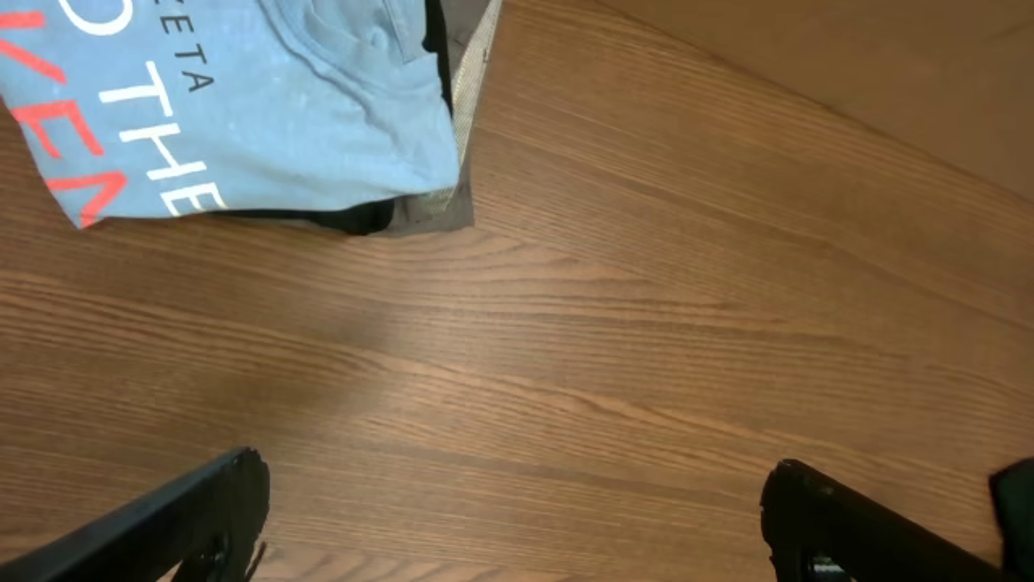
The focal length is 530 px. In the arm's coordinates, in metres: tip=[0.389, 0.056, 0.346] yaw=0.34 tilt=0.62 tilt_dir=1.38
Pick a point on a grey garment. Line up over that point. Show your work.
Grey garment: pixel (440, 210)
Going straight down, the gripper lands at: (370, 362)
Offset right in the image: about 0.043 m
Offset up in the image: about 0.116 m
Image right, in the arm's axes = (cos(yaw), sin(yaw)) = (cos(0.34), sin(0.34)) = (0.943, 0.333)
Image up, in the arm's axes = (-sin(yaw), cos(yaw)) = (-0.333, 0.943)
Move = offset right * image right + offset up * image up = 0.043 * (0.943, 0.333) + 0.116 * (-0.333, 0.943) = (0.002, 0.124) m
Target = tip + move = (0.389, 0.056) + (0.002, 0.124) = (0.391, 0.180) m
Length of the move = sqrt(0.002^2 + 0.124^2) = 0.124 m
Lined up before the move (within 0.02 m)? 0.124 >= 0.02, so no
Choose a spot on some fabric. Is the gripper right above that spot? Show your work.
Fabric: pixel (246, 104)
Going straight down, the gripper lands at: (370, 362)
Offset right in the image: about -0.083 m
Offset up in the image: about 0.157 m
Image right, in the arm's axes = (cos(yaw), sin(yaw)) = (cos(0.34), sin(0.34)) = (0.943, 0.333)
Image up, in the arm's axes = (-sin(yaw), cos(yaw)) = (-0.333, 0.943)
Move = offset right * image right + offset up * image up = -0.083 * (0.943, 0.333) + 0.157 * (-0.333, 0.943) = (-0.131, 0.120) m
Target = tip + move = (0.389, 0.056) + (-0.131, 0.120) = (0.258, 0.176) m
Length of the move = sqrt((-0.131)^2 + 0.120^2) = 0.178 m
Lined up (within 0.02 m)? 0.178 >= 0.02, so no
